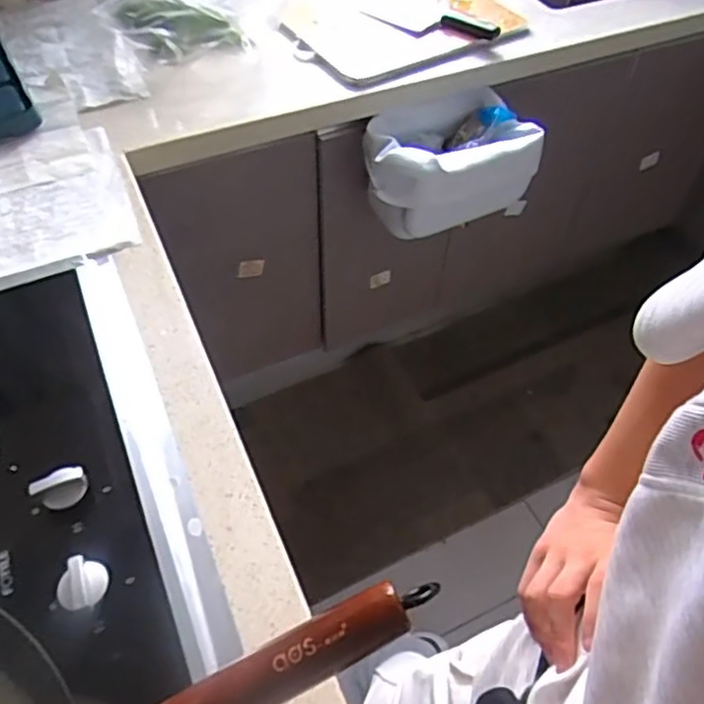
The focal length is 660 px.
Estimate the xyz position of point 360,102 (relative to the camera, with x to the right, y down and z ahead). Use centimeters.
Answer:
(1.4, -42.0, 109.5)

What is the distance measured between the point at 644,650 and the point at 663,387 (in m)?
0.205

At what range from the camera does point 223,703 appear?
0.365 m

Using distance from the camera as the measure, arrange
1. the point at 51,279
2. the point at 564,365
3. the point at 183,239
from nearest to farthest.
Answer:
the point at 51,279 → the point at 183,239 → the point at 564,365

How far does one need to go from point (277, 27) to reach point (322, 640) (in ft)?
3.524

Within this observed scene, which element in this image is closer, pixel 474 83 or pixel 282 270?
pixel 474 83

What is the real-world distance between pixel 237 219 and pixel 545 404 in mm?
895

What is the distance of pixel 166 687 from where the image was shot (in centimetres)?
53.9

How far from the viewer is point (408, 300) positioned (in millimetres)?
1648

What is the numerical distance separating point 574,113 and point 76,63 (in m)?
1.005

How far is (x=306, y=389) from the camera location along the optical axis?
163.2 cm

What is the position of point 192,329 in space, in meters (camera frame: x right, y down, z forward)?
(-0.183, -0.026, 0.765)

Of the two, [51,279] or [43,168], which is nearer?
[51,279]

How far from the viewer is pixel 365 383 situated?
5.455 feet

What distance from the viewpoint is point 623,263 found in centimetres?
198.3

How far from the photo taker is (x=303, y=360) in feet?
5.251

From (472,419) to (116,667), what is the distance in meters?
1.211

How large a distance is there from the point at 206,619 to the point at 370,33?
1007 millimetres

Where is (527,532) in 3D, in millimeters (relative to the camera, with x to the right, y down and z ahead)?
(379, 389, 1442)

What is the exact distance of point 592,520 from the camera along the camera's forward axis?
509 mm

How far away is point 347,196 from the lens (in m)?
1.301

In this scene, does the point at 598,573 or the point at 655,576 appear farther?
the point at 598,573

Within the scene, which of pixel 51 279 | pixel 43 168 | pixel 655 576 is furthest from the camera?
pixel 43 168
